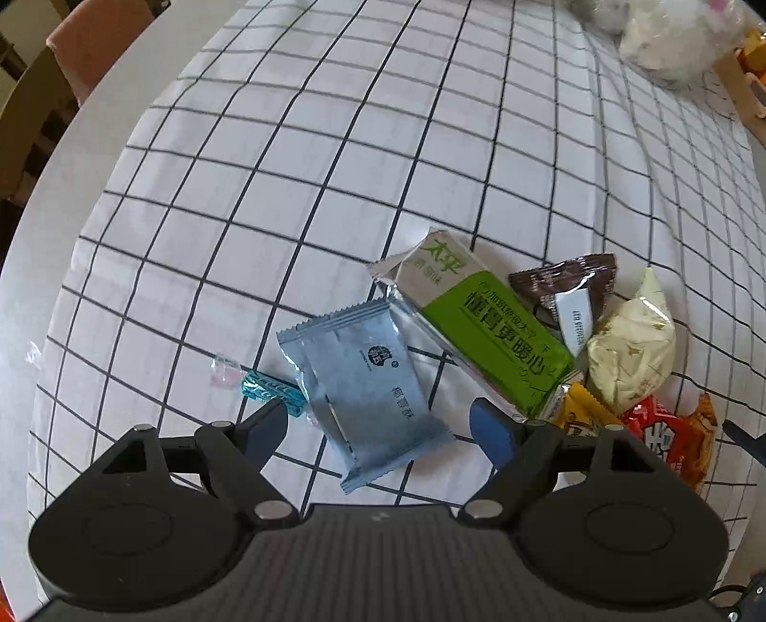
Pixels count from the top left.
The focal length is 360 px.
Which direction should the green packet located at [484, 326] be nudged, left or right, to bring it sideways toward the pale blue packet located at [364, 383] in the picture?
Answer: left
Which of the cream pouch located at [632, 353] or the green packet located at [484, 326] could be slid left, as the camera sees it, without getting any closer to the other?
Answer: the green packet
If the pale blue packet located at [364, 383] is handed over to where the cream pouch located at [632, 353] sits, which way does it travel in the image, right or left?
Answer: right
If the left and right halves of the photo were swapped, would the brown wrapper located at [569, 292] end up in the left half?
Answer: yes
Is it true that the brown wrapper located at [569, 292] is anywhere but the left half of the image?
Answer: yes
